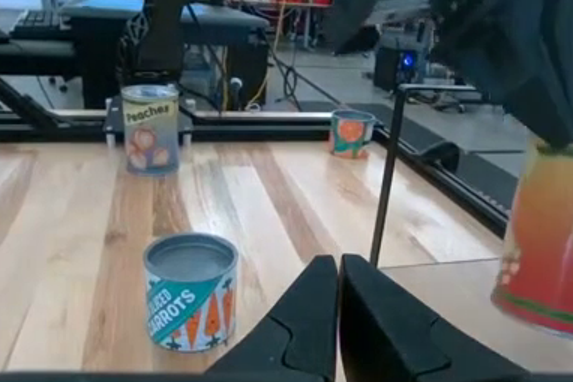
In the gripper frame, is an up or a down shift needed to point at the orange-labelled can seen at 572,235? down
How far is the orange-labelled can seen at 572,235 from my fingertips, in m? 0.184
